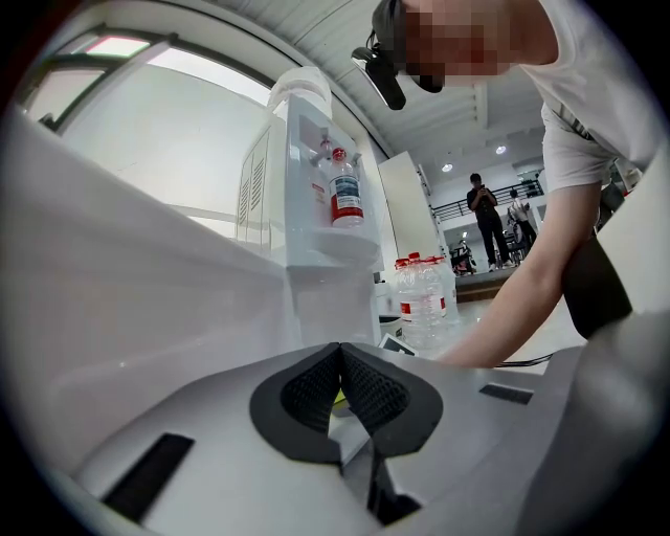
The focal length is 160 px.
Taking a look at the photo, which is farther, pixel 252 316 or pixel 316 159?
pixel 316 159

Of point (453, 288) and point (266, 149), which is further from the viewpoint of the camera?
point (453, 288)

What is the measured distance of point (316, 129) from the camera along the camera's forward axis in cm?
27.5

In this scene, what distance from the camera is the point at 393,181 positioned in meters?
1.622

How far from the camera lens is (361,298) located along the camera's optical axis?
365mm

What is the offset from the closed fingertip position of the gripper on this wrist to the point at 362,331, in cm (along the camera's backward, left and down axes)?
(-24.4, -5.3, 9.5)

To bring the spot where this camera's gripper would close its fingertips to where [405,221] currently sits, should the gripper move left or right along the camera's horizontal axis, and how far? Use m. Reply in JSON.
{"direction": "right", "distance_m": 0.706}

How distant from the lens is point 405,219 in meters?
1.536

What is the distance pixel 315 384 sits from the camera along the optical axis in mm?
76

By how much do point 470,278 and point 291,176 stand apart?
8.394 ft

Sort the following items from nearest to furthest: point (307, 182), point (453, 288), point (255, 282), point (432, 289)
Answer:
point (255, 282) → point (307, 182) → point (432, 289) → point (453, 288)

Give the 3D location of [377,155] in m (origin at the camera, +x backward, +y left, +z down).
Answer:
(-1.935, -0.574, -1.600)

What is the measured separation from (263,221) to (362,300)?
0.890 feet

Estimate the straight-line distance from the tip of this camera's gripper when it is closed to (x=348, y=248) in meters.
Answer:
0.170

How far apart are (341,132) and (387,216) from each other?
1439mm

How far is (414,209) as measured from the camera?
1.473 m

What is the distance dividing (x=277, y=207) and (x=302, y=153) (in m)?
0.165

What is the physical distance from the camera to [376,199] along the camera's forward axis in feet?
5.750

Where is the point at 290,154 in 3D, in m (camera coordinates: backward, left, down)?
(-0.222, 0.076, -0.187)

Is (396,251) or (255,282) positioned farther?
(396,251)

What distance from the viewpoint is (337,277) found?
0.283m

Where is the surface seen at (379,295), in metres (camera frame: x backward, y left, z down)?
(-1.086, -0.300, 0.196)

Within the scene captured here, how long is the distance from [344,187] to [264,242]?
175 millimetres

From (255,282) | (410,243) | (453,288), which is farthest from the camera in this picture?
(410,243)

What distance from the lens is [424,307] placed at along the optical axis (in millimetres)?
707

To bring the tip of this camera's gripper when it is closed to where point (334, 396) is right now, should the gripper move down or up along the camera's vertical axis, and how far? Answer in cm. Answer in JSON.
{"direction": "down", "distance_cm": 3.6}

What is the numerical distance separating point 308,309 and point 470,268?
4037 mm
